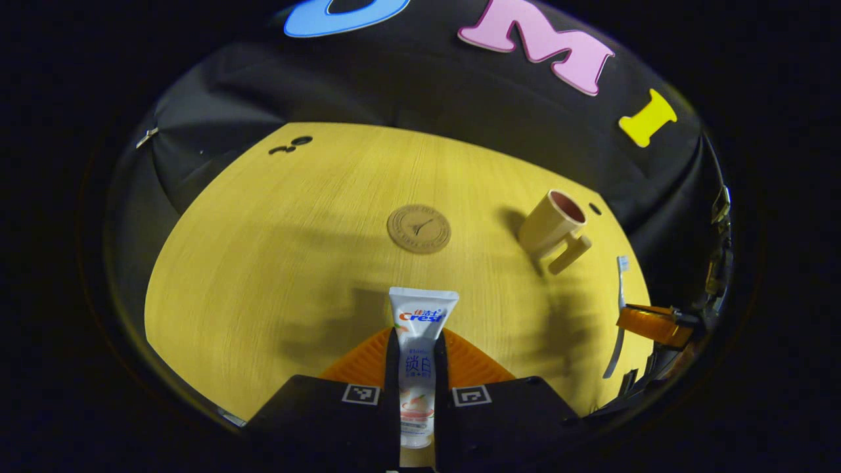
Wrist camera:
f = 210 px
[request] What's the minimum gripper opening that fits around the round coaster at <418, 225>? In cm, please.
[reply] Just about 9.1 centimetres.
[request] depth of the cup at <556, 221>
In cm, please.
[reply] Its depth is about 24.4 centimetres.
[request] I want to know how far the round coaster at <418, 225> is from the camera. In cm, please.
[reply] Roughly 30.1 centimetres.
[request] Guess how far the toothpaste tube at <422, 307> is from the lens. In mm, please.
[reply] Approximately 129 millimetres.
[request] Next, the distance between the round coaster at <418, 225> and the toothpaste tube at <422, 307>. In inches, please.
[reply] About 7.4 inches apart.
